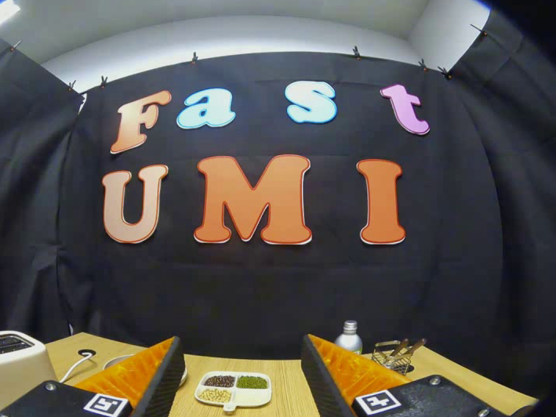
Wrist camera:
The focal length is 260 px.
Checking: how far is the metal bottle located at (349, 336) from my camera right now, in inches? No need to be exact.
17
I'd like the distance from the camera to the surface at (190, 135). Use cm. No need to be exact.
91
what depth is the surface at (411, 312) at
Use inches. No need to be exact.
28
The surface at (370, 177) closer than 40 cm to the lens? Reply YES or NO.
NO.
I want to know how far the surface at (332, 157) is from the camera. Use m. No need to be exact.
0.84
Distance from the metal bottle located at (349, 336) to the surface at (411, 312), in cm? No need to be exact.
43
